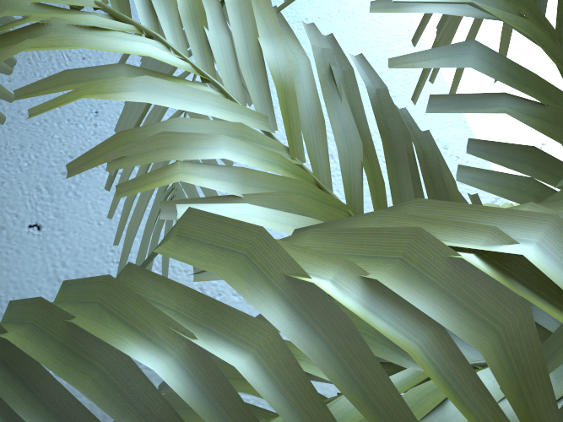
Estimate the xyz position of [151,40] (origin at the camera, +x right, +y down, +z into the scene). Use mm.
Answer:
(-61, -80, 348)

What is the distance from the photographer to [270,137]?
0.35m

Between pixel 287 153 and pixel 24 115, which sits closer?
pixel 287 153

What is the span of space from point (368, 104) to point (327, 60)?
0.89m

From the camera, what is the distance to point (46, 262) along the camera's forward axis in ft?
3.05

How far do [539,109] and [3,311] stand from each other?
0.72 meters

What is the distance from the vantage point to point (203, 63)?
0.35 meters

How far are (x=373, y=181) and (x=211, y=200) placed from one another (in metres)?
0.08

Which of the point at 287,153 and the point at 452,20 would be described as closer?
the point at 287,153

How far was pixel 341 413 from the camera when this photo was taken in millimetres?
245

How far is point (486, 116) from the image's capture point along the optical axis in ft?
4.18

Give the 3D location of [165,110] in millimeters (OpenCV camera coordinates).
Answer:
(-105, -91, 671)

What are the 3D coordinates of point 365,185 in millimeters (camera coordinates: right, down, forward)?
(126, -39, 1116)

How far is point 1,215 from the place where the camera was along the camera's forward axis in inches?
37.8

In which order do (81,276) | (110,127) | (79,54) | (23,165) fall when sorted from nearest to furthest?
(81,276) < (23,165) < (110,127) < (79,54)

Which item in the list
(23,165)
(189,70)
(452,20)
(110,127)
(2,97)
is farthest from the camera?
(110,127)

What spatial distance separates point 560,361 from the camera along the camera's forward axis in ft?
0.67

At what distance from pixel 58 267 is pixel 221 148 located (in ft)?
2.17

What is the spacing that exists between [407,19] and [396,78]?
19cm

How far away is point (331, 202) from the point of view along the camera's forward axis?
0.34 m

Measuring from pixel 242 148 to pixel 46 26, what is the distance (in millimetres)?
107

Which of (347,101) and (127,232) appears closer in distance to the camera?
(347,101)

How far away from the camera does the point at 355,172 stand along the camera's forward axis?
13.7 inches
